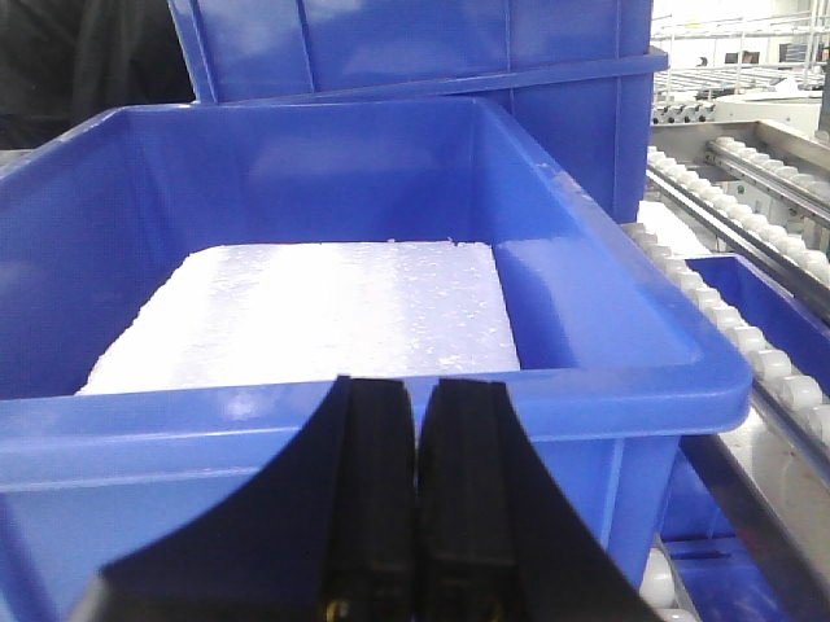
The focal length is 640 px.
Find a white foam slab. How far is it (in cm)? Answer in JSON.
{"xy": [254, 314], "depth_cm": 42.9}
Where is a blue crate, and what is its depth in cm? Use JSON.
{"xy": [627, 372], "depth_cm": 19.0}
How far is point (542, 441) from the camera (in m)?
0.184
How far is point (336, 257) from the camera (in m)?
0.504
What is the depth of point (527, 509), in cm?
8.5
